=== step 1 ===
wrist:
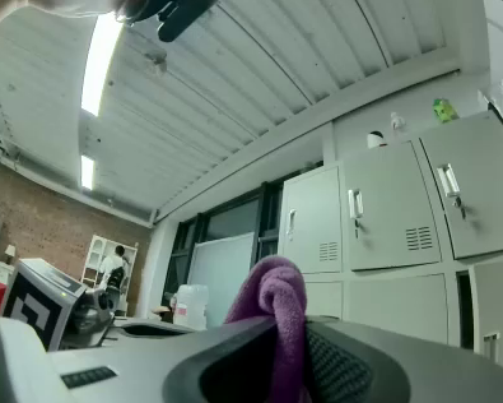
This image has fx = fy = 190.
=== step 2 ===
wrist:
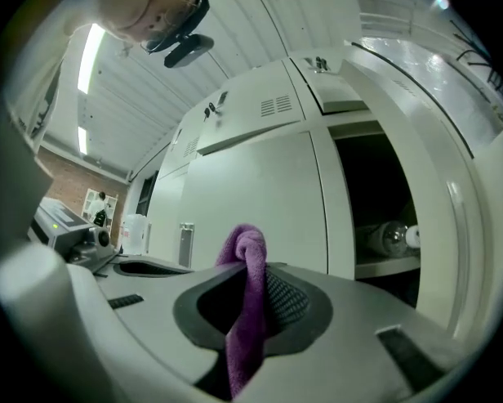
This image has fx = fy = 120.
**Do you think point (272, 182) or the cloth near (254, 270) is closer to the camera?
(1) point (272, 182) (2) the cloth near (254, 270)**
2

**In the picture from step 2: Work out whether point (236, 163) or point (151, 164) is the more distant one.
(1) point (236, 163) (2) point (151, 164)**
2

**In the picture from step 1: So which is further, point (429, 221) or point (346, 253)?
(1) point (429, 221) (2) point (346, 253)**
2

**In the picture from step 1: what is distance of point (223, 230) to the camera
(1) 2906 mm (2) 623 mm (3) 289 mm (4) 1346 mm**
1

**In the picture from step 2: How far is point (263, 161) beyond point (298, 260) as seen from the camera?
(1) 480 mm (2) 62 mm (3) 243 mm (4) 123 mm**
2

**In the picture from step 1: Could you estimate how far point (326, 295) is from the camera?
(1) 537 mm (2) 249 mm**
1

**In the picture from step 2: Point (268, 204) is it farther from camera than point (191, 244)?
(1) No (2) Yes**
1

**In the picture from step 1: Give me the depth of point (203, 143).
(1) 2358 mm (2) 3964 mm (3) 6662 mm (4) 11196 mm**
1

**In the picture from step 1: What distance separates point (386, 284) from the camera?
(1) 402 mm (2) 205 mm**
1

